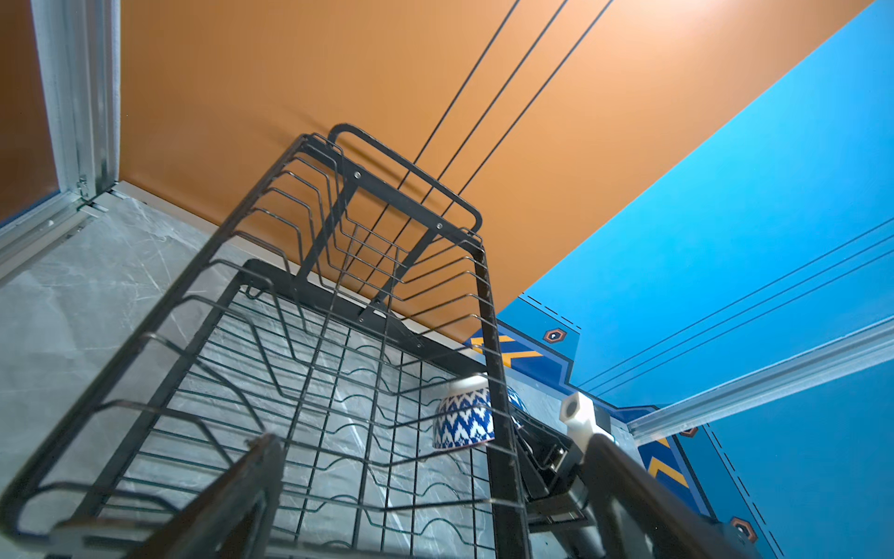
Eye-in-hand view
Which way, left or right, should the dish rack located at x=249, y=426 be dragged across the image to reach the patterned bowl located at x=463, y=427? right
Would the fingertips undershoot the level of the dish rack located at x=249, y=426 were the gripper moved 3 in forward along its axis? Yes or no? Yes
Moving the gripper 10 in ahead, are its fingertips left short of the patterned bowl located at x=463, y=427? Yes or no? No
